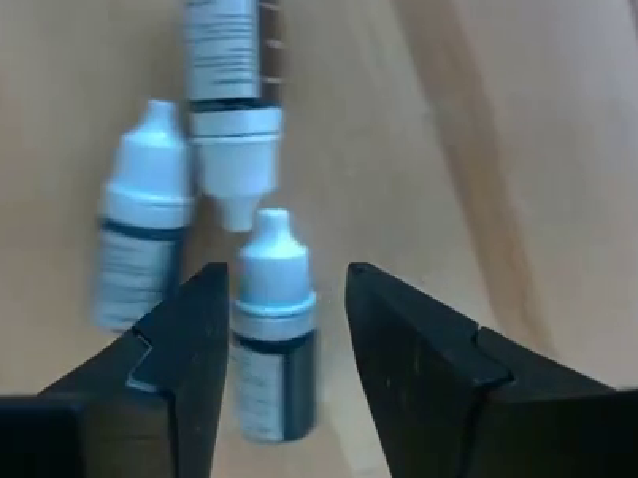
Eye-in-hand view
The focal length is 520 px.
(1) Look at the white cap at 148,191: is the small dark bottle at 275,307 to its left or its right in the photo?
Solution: Right
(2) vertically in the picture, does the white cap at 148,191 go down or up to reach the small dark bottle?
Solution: Down
